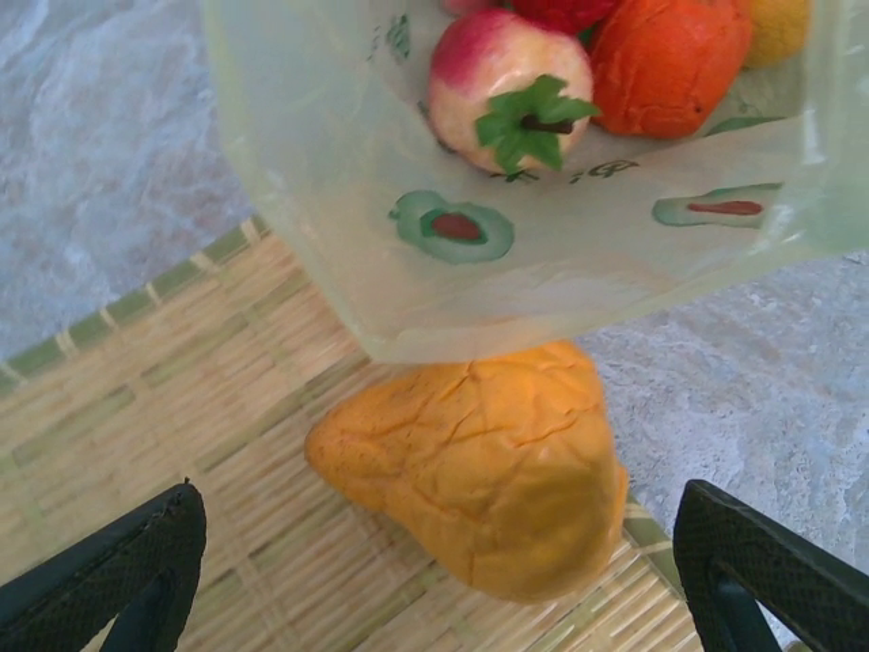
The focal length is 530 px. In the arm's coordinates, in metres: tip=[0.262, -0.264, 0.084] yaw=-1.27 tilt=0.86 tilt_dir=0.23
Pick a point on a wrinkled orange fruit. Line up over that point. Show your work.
Wrinkled orange fruit: pixel (475, 476)
Where the gripper would land: (433, 517)
Gap right in the image ≈ 0.007 m
Gap up in the image ≈ 0.007 m
Image right, in the arm's axes = (cos(yaw), sin(yaw)) = (cos(-1.27), sin(-1.27)) = (0.296, -0.955)
Image up, in the arm's axes = (-sin(yaw), cos(yaw)) = (0.955, 0.296)
Move = gap right × image right + gap up × image up = 0.007 × (0.296, -0.955) + 0.007 × (0.955, 0.296) = (0.009, -0.005) m
Target = tip + move = (0.262, -0.264) + (0.009, -0.005) = (0.271, -0.269) m
Distance to move = √(0.009² + (-0.005)²) = 0.010 m
Already lined up (within 0.02 m)? 0.010 < 0.02, so yes
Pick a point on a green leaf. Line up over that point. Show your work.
Green leaf: pixel (515, 132)
Where the gripper would land: (433, 517)
Gap right in the image ≈ 0.031 m
Gap up in the image ≈ 0.126 m
Image right, in the arm's axes = (cos(yaw), sin(yaw)) = (cos(-1.27), sin(-1.27)) = (0.296, -0.955)
Image up, in the arm's axes = (-sin(yaw), cos(yaw)) = (0.955, 0.296)
Move = gap right × image right + gap up × image up = 0.031 × (0.296, -0.955) + 0.126 × (0.955, 0.296) = (0.130, 0.008) m
Target = tip + move = (0.262, -0.264) + (0.130, 0.008) = (0.392, -0.256) m
Distance to move = √(0.130² + 0.008²) = 0.130 m
Already lined up (within 0.02 m)? 0.130 ≥ 0.02, so no
